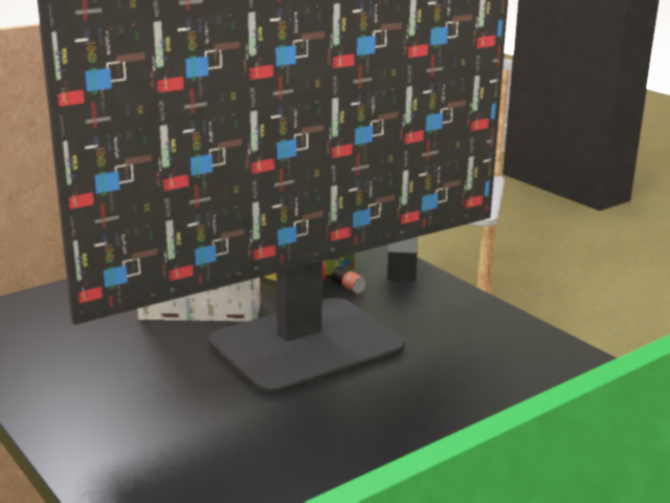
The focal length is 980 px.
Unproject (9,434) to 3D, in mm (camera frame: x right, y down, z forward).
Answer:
(-364, 205, 1096)

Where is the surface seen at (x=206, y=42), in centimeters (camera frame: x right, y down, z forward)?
(-13.8, -22.5, 105.4)

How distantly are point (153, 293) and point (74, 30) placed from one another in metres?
0.314

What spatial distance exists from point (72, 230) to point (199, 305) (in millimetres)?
324

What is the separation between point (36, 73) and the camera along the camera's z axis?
1659mm

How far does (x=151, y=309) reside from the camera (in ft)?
4.401

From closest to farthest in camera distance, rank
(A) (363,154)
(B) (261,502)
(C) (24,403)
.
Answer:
(B) (261,502) → (C) (24,403) → (A) (363,154)

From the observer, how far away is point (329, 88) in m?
1.163

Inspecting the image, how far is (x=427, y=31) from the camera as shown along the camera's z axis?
1214 mm

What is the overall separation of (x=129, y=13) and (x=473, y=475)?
0.584 meters

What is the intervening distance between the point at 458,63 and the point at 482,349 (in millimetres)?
373

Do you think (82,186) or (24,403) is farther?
(24,403)

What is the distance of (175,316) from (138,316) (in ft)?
0.166

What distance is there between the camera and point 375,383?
1.206 m

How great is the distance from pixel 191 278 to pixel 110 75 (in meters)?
0.262

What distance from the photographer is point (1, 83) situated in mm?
1629

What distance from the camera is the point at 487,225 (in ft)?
9.657

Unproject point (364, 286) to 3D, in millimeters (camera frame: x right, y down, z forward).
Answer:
(44, 52, 1435)

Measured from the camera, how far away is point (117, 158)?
1.044 metres

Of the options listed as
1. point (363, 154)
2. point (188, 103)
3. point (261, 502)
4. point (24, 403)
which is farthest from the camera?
point (363, 154)

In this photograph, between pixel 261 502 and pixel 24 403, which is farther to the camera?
pixel 24 403

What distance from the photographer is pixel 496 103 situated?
4.337 feet
